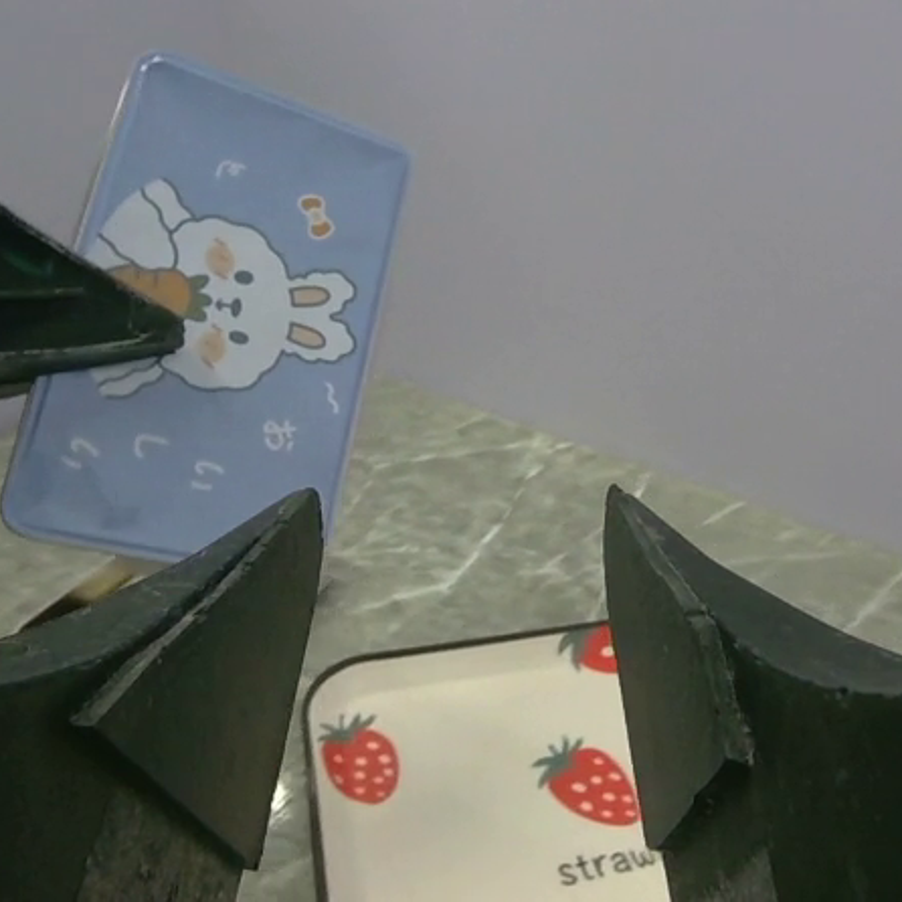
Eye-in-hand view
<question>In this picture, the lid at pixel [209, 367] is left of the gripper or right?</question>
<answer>Left.</answer>
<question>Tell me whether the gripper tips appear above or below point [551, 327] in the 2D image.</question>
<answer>Below.</answer>
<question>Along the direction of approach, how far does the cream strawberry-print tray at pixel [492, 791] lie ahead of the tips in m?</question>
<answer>0.041 meters.</answer>
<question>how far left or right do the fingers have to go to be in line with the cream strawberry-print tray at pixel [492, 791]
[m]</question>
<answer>Right: 0.008 meters.</answer>
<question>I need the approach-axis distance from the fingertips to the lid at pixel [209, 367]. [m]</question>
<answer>0.121 meters.</answer>
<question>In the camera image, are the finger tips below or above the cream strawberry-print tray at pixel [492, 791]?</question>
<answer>Above.</answer>
